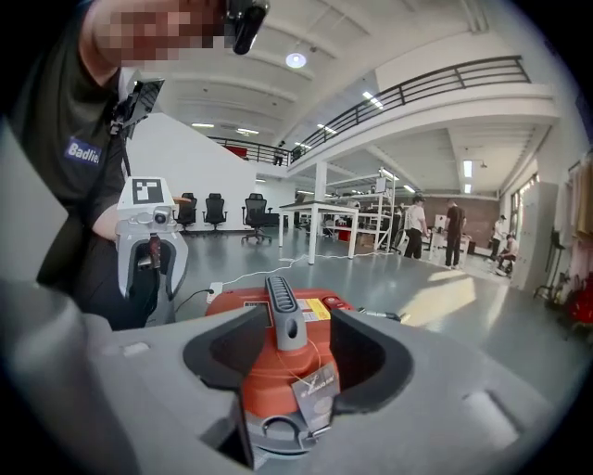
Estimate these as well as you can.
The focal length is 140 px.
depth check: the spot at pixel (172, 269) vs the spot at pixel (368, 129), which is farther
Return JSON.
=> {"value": "spot at pixel (368, 129)"}
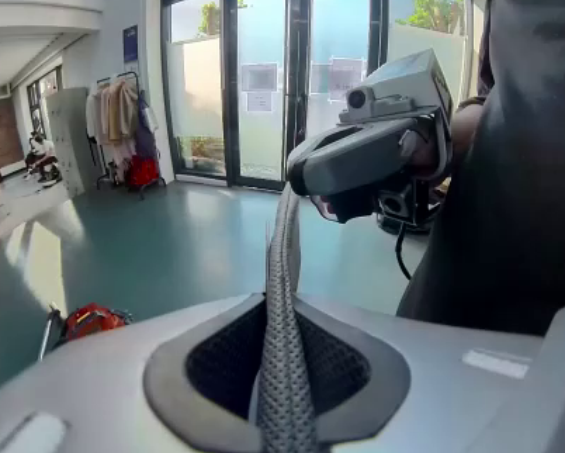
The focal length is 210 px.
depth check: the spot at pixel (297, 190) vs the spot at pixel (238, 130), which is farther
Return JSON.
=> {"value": "spot at pixel (238, 130)"}
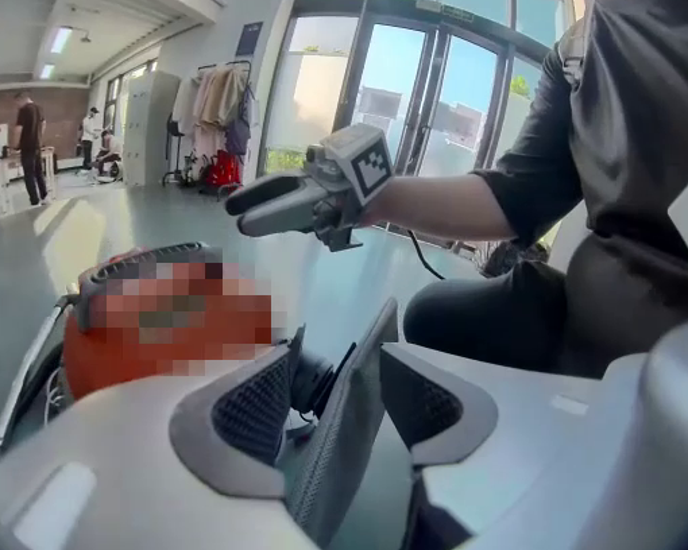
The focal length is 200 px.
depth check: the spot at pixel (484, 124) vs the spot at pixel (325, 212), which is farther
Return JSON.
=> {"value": "spot at pixel (484, 124)"}
